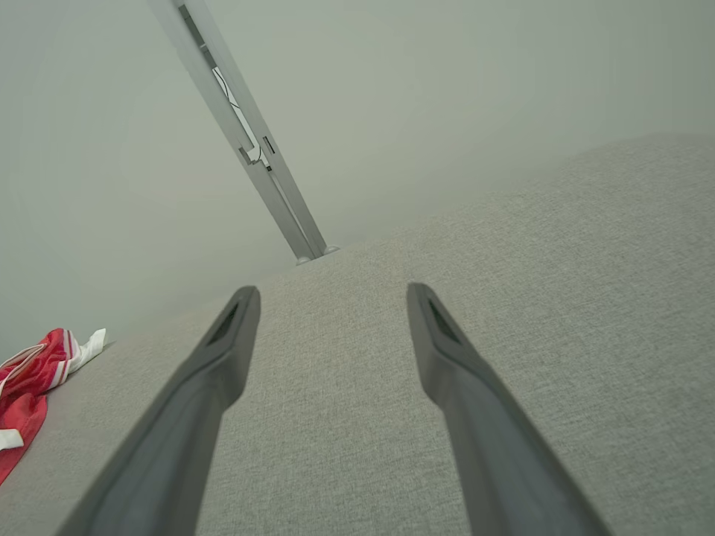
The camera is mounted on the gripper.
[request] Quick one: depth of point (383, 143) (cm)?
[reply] Roughly 70.2 cm.
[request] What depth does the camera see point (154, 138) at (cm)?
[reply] It's about 66.4 cm away.
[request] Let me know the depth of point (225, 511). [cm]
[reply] Maybe 23.1 cm.
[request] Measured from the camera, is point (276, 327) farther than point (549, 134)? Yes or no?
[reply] No
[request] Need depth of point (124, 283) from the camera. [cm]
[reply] The depth is 82.4 cm.
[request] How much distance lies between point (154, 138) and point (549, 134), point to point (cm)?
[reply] approx 74.7 cm
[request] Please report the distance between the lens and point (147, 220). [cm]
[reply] Somewhere near 74.9 cm.
